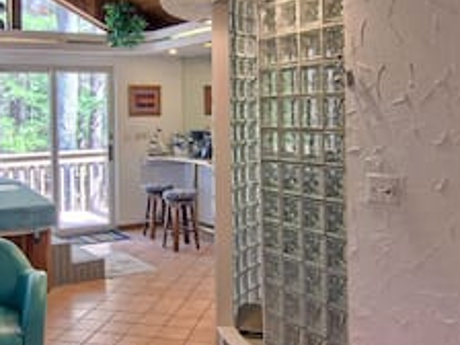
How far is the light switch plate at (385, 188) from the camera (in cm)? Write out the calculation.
Edge pixels: (365, 188), (401, 188)
Physical size ~ 12.7 cm
Size in the image = 401 - 365 = 36 px
Focal length ~ 670 px
Depth = focal length * physical size / size in the image = 670 * 12.7 / 36 = 236.4 cm
